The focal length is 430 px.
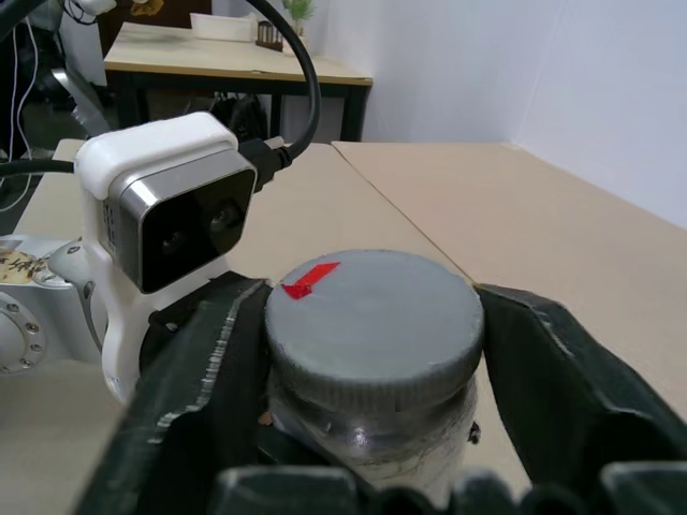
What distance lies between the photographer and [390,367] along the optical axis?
0.076 metres

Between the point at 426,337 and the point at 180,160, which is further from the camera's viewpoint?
the point at 180,160

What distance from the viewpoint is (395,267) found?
103 millimetres

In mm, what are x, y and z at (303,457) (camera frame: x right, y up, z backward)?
(-8, -46, -97)

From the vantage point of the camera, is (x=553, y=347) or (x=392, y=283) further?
(x=392, y=283)

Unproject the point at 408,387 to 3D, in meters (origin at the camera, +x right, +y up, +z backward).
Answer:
(0.012, -0.023, -0.075)

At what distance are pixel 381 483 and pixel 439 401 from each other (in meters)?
0.023

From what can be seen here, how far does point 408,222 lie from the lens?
0.484 metres

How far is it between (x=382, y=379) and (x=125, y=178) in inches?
3.15

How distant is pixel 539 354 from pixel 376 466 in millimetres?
39

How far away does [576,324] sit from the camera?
0.232 ft

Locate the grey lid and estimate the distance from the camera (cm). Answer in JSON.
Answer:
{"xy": [373, 311], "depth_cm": 8.9}

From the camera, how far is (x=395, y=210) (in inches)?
19.92

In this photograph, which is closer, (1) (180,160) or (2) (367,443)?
(2) (367,443)

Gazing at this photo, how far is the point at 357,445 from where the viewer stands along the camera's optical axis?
0.082 m

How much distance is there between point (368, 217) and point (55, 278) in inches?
13.62

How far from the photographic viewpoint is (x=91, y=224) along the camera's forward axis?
0.117 metres

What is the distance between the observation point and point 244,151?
0.487ft
